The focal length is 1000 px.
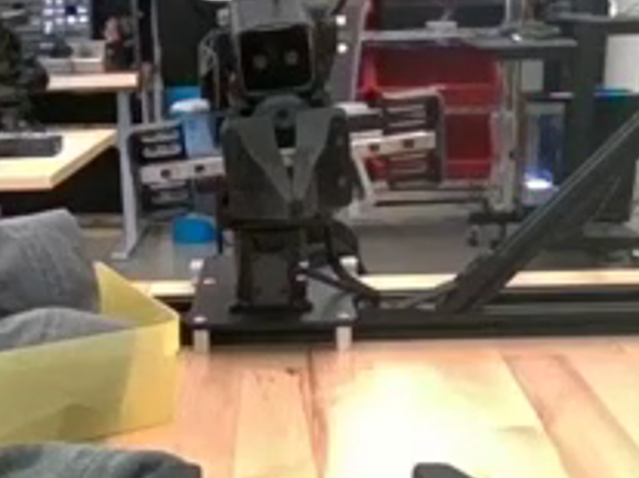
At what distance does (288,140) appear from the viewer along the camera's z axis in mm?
611

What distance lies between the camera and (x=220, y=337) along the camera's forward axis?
815 millimetres

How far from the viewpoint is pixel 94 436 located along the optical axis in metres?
0.624

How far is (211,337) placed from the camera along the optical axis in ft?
2.688

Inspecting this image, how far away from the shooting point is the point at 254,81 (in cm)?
61.9

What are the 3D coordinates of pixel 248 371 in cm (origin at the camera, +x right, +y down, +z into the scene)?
(-5.5, 10.0, 74.7)

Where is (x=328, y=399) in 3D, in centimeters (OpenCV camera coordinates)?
(0.5, 11.3, 69.8)

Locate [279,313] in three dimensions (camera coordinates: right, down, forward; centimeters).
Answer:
(-3.4, 6.0, 80.0)

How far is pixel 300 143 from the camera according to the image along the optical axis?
0.595m

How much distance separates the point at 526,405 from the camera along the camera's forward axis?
0.688 metres

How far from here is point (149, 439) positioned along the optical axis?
0.627m

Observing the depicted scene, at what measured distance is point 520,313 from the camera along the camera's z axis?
0.838 metres
